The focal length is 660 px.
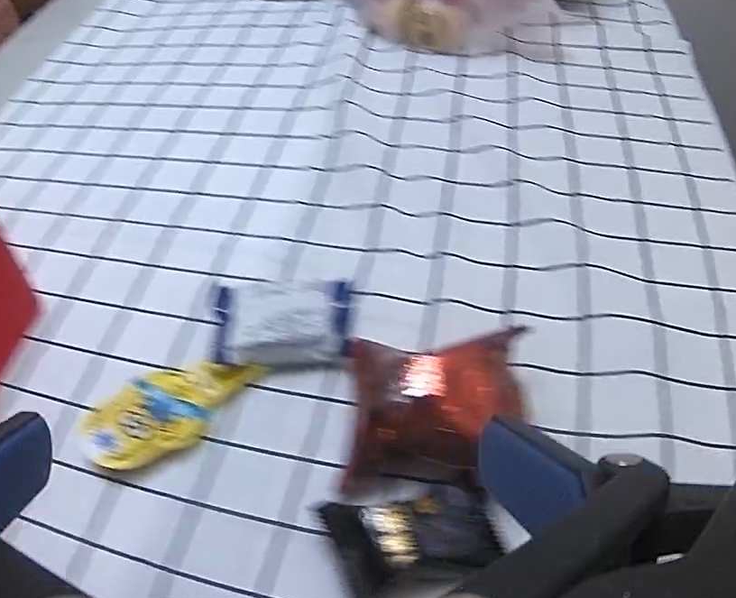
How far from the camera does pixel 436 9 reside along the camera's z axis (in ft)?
1.88

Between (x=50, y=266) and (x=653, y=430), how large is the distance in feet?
1.32

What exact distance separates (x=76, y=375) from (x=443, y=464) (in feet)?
0.72

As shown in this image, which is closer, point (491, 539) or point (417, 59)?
point (491, 539)

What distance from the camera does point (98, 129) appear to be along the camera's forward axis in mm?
547

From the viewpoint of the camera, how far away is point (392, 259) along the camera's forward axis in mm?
425

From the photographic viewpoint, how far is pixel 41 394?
14.33 inches

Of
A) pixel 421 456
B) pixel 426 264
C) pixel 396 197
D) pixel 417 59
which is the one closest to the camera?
pixel 421 456

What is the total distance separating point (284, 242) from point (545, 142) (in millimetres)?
218

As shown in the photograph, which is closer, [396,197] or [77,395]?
[77,395]

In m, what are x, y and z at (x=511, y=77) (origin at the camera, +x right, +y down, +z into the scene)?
(0.131, -0.192, 0.562)

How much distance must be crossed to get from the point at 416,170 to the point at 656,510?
41.7cm

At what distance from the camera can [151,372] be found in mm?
374

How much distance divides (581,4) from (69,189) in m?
0.55

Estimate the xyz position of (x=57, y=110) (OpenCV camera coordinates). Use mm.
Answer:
(-294, -181, 576)

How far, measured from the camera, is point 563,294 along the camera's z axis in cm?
39.7

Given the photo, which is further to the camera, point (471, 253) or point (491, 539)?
point (471, 253)

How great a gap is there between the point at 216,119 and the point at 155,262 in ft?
0.56

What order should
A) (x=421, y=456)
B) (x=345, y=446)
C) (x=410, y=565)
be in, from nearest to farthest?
(x=410, y=565) → (x=421, y=456) → (x=345, y=446)

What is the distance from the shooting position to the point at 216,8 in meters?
0.70

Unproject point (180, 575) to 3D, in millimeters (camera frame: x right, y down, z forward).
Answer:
(-86, 134, 294)

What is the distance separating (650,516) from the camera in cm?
8.3

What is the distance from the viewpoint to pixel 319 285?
396 millimetres
